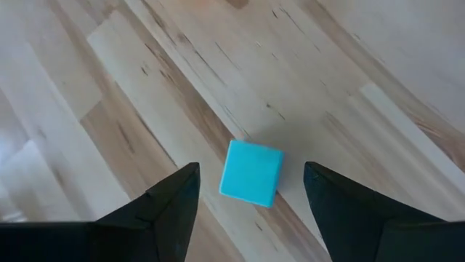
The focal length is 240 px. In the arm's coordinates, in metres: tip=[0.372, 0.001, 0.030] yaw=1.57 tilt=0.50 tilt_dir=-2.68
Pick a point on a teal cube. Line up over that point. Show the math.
Teal cube: at (251, 173)
Spot straight below the gripper: (260, 172)
Error right in the image: about -0.005 m
Error up in the image: about -0.001 m
Image right, in the arm's axes = (cos(yaw), sin(yaw)) = (cos(1.57), sin(1.57)) = (0.001, 1.000)
Image up, in the arm's axes = (-sin(yaw), cos(yaw)) = (-1.000, 0.001)
Move = error right * image right + error up * image up = -0.005 * (0.001, 1.000) + (-0.001) * (-1.000, 0.001) = (0.001, -0.005) m
Goal = tip + move = (0.372, 0.001) + (0.001, -0.005) = (0.373, -0.004) m
Length of the move = sqrt(0.001^2 + (-0.005)^2) = 0.005 m
Lined up before the move (within 0.02 m)? 0.005 < 0.02, so yes
